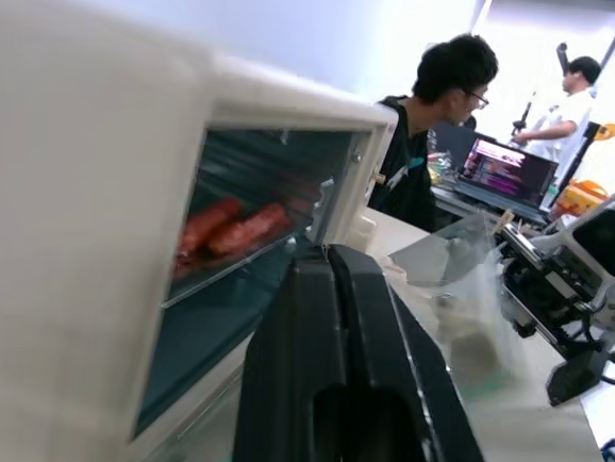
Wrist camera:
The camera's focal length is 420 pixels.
What's the depth of the spot at pixel x=126, y=163 in this frame (metres)? Answer: Approximately 0.112 meters
The spot at pixel x=46, y=439 — depth (metres)? Answer: Approximately 0.146 meters
Which one is more distant from the lens: the spot at pixel x=166, y=215 or the sausages near x=231, y=227? Answer: The sausages near x=231, y=227
I want to know how far the spot at pixel x=132, y=84 is from the camera. Use metres. Answer: Approximately 0.106 meters
For this image, determine the depth of the spot at pixel x=180, y=115. Use metres. Answer: Approximately 0.105 meters
how far away is the spot at pixel x=132, y=84 from the sausages near x=231, y=227
Use metres. Answer: Approximately 0.235 meters
